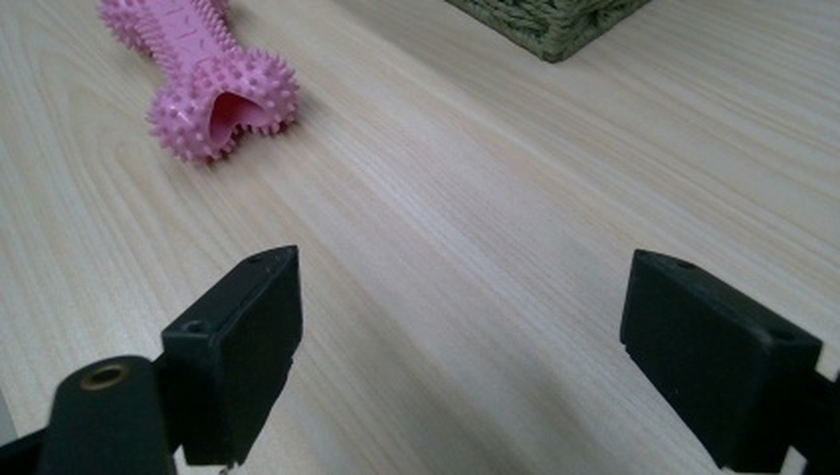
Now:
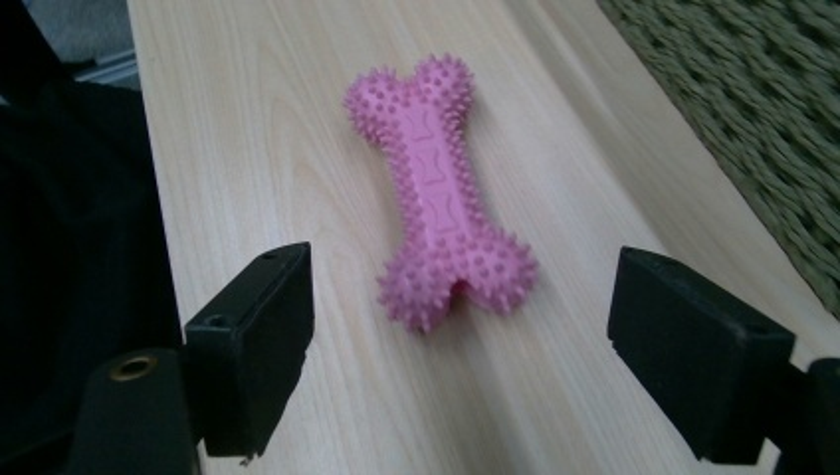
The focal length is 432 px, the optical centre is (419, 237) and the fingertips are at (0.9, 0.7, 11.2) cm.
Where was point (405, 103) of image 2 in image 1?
out of view
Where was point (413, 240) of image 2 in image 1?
[174, 78]
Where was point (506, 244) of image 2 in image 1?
[260, 58]
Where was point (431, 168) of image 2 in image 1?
[182, 27]
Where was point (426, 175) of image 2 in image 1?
[179, 32]
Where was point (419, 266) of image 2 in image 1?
[179, 90]
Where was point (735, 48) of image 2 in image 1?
out of view
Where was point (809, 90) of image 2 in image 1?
out of view
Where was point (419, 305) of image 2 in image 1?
[188, 130]
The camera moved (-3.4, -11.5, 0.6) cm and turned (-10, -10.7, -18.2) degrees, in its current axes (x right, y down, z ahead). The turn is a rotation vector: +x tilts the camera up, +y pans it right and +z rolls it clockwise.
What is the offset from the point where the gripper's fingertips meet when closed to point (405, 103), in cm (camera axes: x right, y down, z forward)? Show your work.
In image 1: out of view, so can't triangulate
Depth ~ 18.2 cm
Right of the camera = (x - centre x) * depth / focal length = (405 - 419) * 18.2 / 432 = -0.6 cm
Down from the camera = (y - centre y) * depth / focal length = (103 - 237) * 18.2 / 432 = -5.6 cm
From the fingertips = (right, down, depth) - fingertips = (-0.6, -5.6, 18.2) - (0.9, 0.7, 11.2) = (-1.5, -6.3, 7.0) cm
Between the fingers? no
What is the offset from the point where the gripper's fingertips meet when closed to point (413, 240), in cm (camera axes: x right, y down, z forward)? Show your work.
In image 1: (174, 78)
Lens distortion: small
Corrected for the turn = (174, 78) rotated by (10, 10.7, 18.2) degrees = (326, -57)
Disparity in y = -57 - 240 = -297 px
Pixels from centre = -57 - 237 = -294 px
Depth = (focal length * move down - pixels from centre * move ahead) / disparity = (432 * (-11.5) - (-294) * 0.6) / (-297) = (-4968 - (-176.4)) / (-297) = -4791.6 / (-297) = 16.1 cm
Right of the camera = (x - centre x) * depth / focal length = (413 - 419) * 16.1 / 432 = -0.2 cm
Down from the camera = (y - centre y) * depth / focal length = (240 - 237) * 16.1 / 432 = 0.1 cm
From the fingertips = (right, down, depth) - fingertips = (-0.2, 0.1, 16.1) - (0.9, 0.7, 11.2) = (-1.1, -0.6, 4.9) cm
Between the fingers? no
